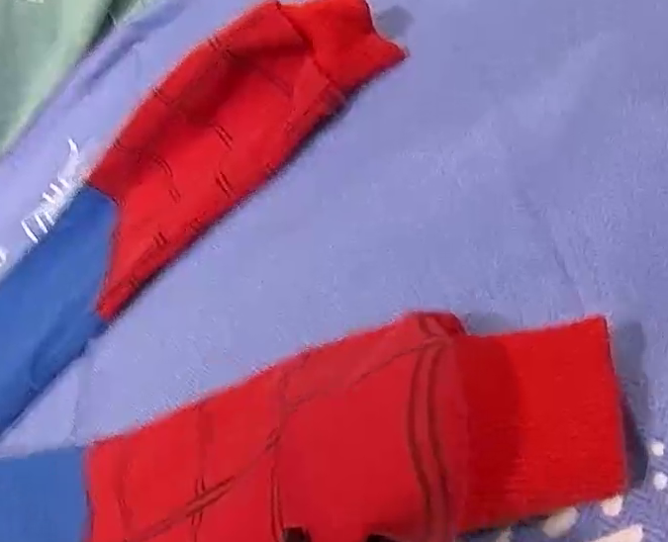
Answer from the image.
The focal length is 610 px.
point [145, 37] depth from viewpoint (cm): 57
nearer to lens (point [228, 290] / point [141, 452]): point [141, 452]
point [126, 496]-point [195, 148] closer to camera: point [126, 496]
measured depth of point [489, 366] (cm): 13
depth to point [91, 4] (cm): 58
